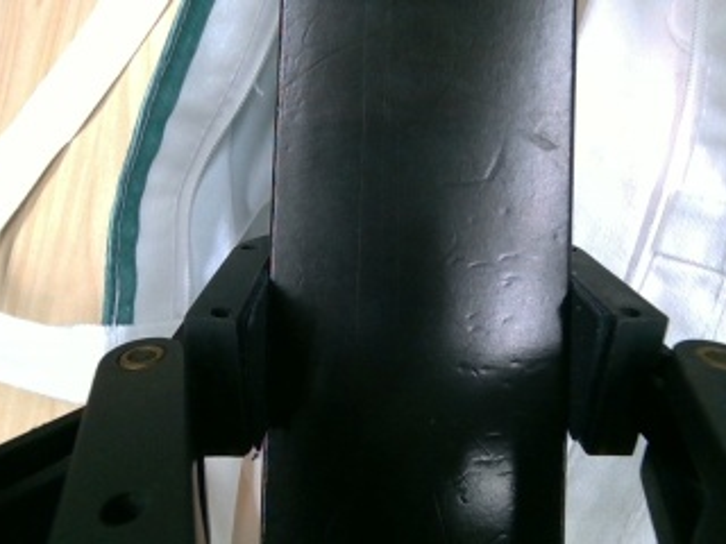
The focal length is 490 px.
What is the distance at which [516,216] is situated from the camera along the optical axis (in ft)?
0.27

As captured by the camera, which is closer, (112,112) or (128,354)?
(128,354)

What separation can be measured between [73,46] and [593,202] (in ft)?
0.83

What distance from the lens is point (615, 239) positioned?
18.5cm

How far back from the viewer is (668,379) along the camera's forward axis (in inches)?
2.80

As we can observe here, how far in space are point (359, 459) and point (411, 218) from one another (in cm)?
4.2

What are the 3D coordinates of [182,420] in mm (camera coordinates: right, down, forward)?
(-22, 18, 60)

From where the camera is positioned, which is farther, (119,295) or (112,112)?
(112,112)

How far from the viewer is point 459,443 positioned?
8.3cm

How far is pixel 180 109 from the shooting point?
0.16 meters

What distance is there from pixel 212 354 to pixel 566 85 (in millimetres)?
74

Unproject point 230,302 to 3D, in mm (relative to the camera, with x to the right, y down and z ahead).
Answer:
(-21, 5, 79)

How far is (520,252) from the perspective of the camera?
8.3cm

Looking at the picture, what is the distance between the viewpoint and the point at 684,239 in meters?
0.17

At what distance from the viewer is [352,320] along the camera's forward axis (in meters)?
0.09

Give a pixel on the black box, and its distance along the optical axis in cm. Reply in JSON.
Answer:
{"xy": [425, 273], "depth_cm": 8.4}

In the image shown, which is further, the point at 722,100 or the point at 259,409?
the point at 722,100

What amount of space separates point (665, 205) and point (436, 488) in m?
0.15
